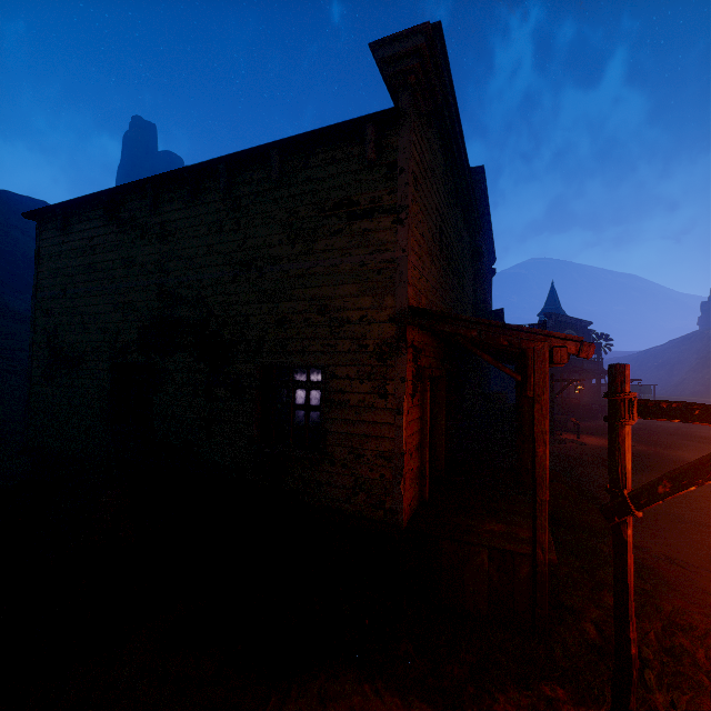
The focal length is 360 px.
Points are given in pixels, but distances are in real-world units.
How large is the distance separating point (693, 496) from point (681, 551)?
14.8 feet

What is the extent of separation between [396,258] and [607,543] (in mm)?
6940

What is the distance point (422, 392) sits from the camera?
6.29 metres

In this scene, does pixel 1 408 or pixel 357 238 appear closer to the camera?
pixel 357 238

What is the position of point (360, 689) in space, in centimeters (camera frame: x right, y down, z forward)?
(5, 344, 367)

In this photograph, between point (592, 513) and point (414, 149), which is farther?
point (592, 513)

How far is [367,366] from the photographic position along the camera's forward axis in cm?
550

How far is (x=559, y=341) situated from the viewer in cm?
445

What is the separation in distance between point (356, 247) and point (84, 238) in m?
7.21

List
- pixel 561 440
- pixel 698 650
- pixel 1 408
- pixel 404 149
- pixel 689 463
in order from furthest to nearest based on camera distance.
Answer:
1. pixel 561 440
2. pixel 1 408
3. pixel 404 149
4. pixel 698 650
5. pixel 689 463

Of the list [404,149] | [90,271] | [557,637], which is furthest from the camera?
[90,271]

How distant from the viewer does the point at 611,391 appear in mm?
3199

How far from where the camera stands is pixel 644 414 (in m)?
3.05

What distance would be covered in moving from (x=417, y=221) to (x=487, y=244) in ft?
68.1

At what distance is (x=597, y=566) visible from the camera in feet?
19.8

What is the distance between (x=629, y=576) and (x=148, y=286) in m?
8.81

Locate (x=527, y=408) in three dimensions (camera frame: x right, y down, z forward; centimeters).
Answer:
(346, 106, 717)

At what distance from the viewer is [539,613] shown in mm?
4281

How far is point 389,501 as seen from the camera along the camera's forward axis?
207 inches

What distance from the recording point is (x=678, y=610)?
4.28 metres

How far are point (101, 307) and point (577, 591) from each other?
10.6 meters

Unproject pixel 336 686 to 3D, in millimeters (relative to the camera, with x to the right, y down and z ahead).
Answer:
(-202, 3428, 3688)

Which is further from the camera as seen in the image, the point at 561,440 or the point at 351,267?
the point at 561,440
